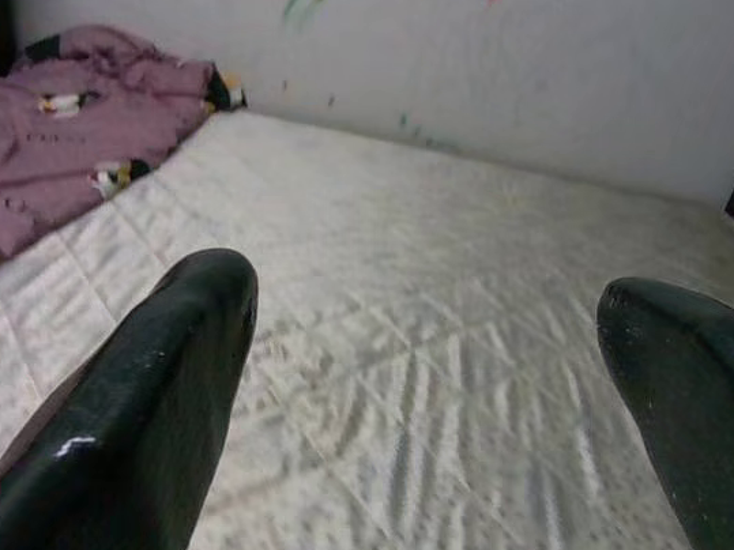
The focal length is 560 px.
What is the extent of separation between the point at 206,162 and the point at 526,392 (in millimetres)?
758

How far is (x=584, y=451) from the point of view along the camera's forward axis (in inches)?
24.12

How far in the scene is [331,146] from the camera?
4.238 feet

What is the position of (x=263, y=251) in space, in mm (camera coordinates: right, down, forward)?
(-158, -37, 860)

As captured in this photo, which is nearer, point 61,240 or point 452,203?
point 61,240

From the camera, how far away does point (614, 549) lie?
1.691ft

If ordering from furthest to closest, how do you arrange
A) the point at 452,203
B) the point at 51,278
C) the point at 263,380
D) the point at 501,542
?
1. the point at 452,203
2. the point at 51,278
3. the point at 263,380
4. the point at 501,542

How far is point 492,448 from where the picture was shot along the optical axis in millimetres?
596

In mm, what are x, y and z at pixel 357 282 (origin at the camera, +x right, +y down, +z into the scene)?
(-13, 10, 827)

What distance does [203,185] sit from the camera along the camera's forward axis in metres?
1.013

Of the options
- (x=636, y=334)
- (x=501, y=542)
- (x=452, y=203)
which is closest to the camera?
(x=636, y=334)

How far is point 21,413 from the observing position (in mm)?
549

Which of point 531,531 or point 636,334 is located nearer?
point 636,334

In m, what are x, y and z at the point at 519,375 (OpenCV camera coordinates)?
(0.196, 0.128, 0.706)

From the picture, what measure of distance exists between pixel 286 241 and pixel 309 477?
442 millimetres

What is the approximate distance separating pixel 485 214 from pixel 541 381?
484mm

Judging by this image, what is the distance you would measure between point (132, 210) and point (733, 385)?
3.100 ft

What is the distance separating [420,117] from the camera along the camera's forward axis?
54.00 inches

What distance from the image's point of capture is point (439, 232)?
1.009 meters

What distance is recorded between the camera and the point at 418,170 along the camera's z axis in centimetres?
125.0

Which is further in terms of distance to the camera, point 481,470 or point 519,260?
point 519,260

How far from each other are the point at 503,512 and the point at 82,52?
1.344 metres

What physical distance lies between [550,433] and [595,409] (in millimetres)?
87
